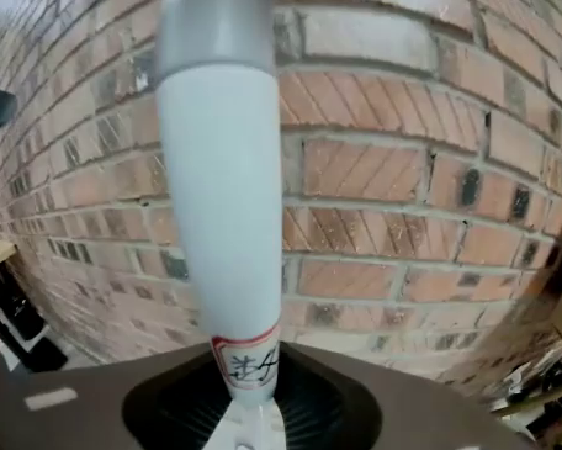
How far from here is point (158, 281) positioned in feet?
0.776

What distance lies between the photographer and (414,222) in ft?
0.557

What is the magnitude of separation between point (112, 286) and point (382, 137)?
1.529 feet

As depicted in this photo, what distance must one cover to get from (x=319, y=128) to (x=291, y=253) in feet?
0.397

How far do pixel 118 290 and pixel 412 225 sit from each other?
1.524 ft

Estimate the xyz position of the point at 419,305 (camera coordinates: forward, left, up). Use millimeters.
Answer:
(202, -182, -96)

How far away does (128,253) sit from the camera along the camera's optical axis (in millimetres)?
224

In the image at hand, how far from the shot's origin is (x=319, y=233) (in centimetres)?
18.5

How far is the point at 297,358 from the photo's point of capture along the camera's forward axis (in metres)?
0.073

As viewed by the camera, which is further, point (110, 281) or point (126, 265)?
point (110, 281)

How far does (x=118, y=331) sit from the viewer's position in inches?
12.97

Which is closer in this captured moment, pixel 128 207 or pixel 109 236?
pixel 128 207

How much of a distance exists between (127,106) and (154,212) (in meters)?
0.129

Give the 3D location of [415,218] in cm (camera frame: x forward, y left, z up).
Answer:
(16.8, -13.3, 0.9)

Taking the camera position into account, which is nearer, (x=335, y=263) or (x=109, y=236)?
(x=335, y=263)

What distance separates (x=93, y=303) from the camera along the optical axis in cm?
30.4

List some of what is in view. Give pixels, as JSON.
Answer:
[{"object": "broom", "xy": [219, 184]}]

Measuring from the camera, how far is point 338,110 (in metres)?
0.145
